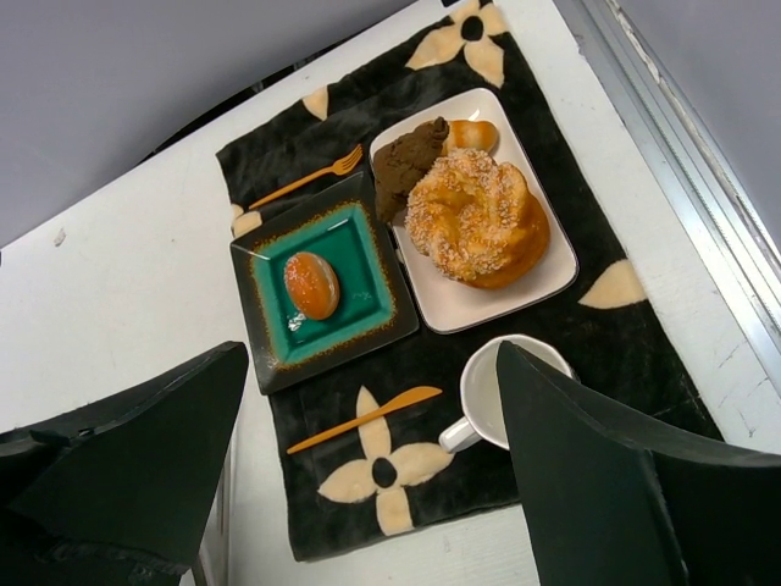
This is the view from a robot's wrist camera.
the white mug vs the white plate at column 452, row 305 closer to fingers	The white mug.
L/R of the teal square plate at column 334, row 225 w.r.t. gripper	Left.
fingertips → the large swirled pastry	30.8 cm.
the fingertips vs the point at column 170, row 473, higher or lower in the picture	Higher.
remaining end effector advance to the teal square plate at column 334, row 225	35.0 cm.
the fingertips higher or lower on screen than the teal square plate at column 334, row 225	Lower.
